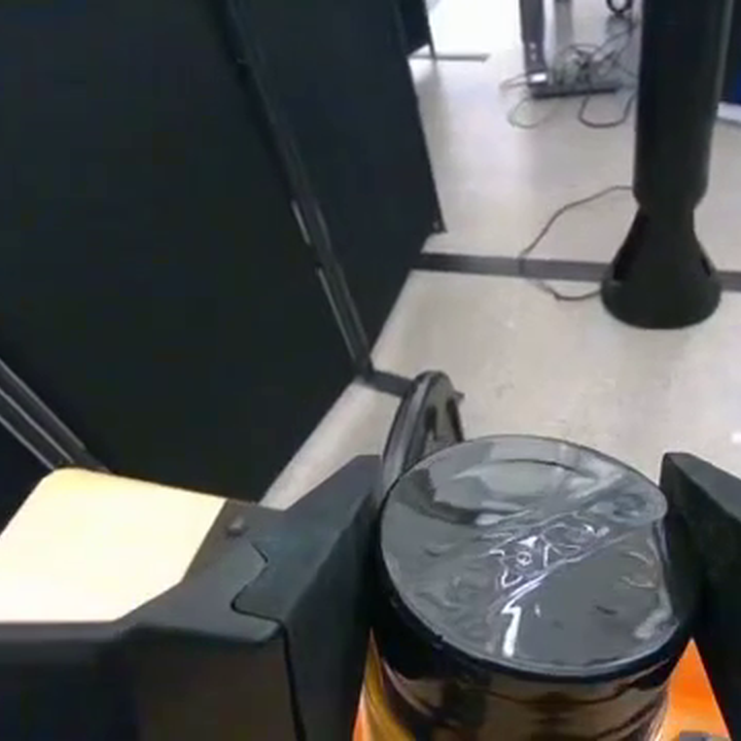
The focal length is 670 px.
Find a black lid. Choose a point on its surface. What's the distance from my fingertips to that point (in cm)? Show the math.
Where the fingertips would meet: at (515, 493), depth ≈ 11.0 cm
Black lid: at (521, 556), depth ≈ 8.7 cm
Ahead = object depth − fingertip depth = 8.7 − 11.0 = -2.3 cm
Right of the fingertips ≈ -0.1 cm
Down from the fingertips ≈ 0.4 cm
Straight-line distance = √(ahead² + right² + down²) = √((-2.3)² + (-0.1)² + 0.4²) = 2.3 cm
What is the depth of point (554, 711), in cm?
7.8
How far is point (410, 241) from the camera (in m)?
1.563
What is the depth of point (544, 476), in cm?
10.0
